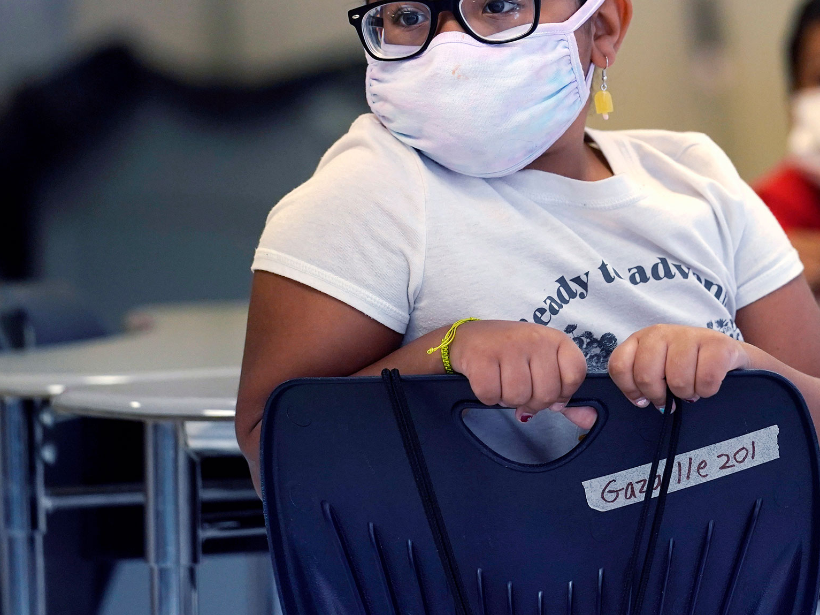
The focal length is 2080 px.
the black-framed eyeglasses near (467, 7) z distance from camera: 1.051 meters
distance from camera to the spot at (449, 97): 1.051 meters
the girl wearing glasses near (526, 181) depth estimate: 1.098 meters
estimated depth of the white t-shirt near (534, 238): 1.074 meters
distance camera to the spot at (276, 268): 1.018 meters
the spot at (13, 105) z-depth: 2.650 meters
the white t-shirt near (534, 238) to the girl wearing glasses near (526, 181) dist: 0.038 meters
